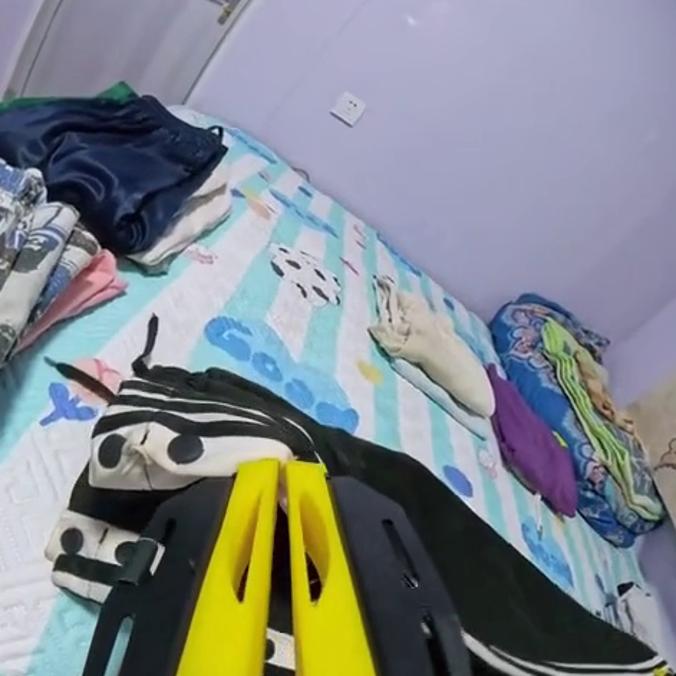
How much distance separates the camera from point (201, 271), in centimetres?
roughly 66.5 centimetres
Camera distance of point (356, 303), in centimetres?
roughly 102.2 centimetres
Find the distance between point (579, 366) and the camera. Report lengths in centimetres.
roughly 168.0 centimetres
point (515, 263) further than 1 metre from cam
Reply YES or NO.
YES
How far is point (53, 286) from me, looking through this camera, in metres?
roughly 0.325 metres
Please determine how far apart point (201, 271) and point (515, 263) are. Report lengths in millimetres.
roughly 1710 millimetres
